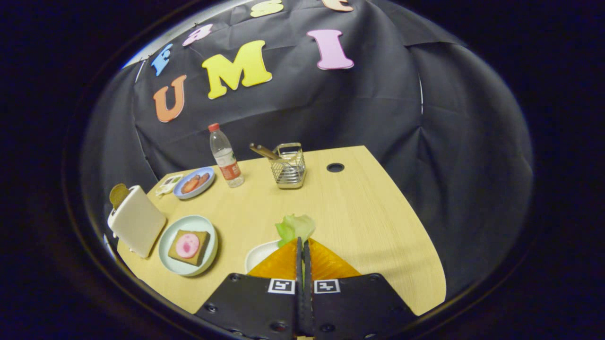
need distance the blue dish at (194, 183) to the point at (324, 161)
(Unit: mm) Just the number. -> 518
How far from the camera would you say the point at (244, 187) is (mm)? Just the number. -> 468
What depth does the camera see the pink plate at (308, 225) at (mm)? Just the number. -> Not visible.
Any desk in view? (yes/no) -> Yes.
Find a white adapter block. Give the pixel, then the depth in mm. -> No white adapter block in view.
